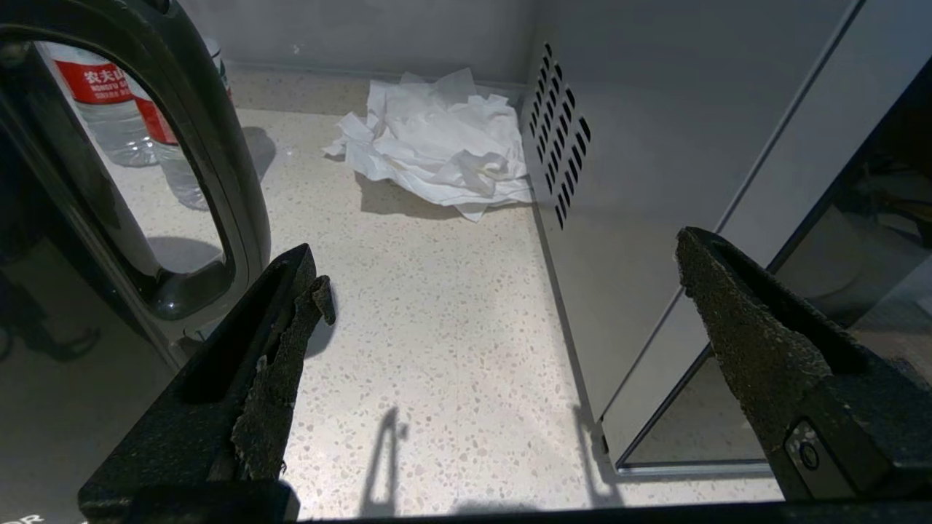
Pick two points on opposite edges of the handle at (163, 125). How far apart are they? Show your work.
Real size ≈ 6.8 cm
Edges: (57, 194), (223, 87)
Apparent size = √((223 - 57)² + (194 - 87)²) = 197 px
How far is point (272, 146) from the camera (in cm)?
43.2
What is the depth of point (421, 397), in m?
0.283
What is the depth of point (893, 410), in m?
0.065
